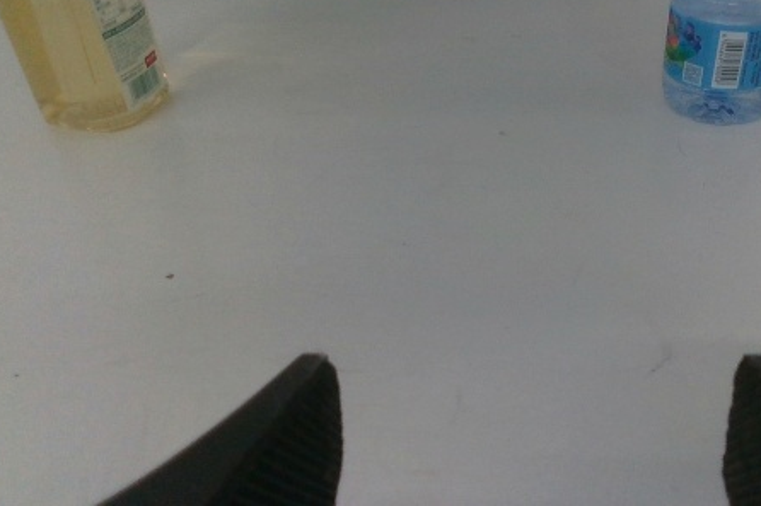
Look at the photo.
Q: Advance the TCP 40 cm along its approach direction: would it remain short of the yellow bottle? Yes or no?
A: No
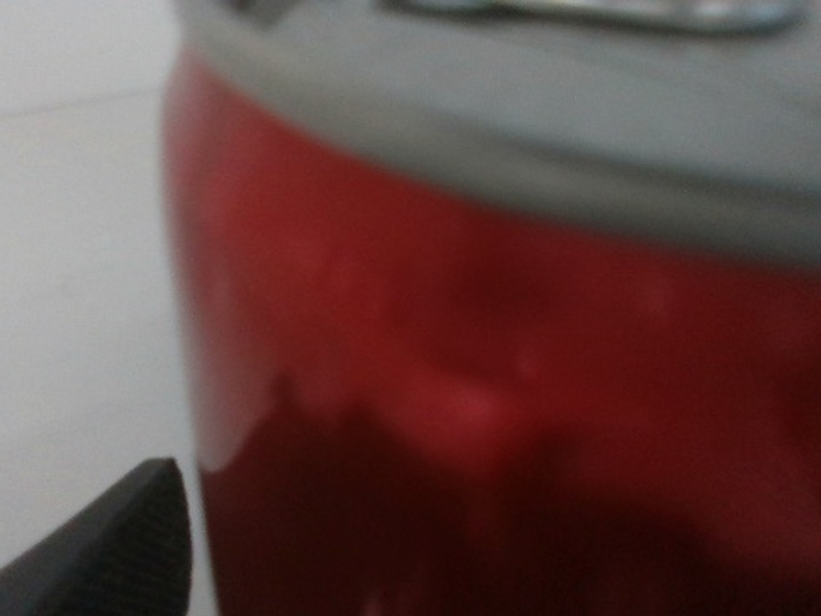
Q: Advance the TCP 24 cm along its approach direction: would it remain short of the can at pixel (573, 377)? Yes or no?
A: No
